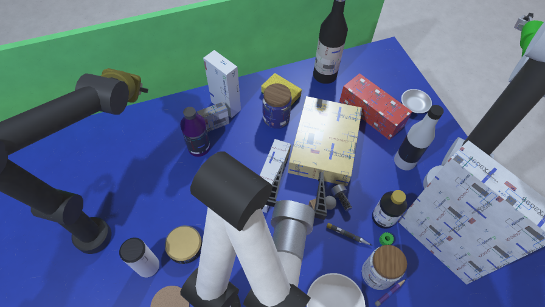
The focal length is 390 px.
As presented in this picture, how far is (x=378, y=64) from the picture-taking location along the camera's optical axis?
125.4cm

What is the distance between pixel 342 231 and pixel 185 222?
39.2 cm

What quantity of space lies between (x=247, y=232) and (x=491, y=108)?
578 millimetres

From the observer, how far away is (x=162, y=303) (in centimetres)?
86.8

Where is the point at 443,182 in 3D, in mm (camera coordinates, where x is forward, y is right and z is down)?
(757, 334, 56)

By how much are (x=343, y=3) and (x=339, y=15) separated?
34 mm

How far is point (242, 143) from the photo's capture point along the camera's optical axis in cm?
109.1

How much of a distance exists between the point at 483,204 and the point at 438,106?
0.264m

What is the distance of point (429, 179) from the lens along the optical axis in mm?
1004

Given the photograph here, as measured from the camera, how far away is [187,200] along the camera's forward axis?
39.39 inches

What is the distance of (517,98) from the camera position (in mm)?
712

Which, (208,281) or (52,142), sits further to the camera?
(52,142)

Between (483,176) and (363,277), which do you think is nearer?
(483,176)

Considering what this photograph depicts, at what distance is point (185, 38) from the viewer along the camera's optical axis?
1175 millimetres

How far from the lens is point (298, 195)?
1013mm

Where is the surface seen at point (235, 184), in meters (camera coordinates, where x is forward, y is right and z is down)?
(0.471, -0.045, 0.037)

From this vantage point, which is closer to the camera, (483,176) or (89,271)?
(483,176)
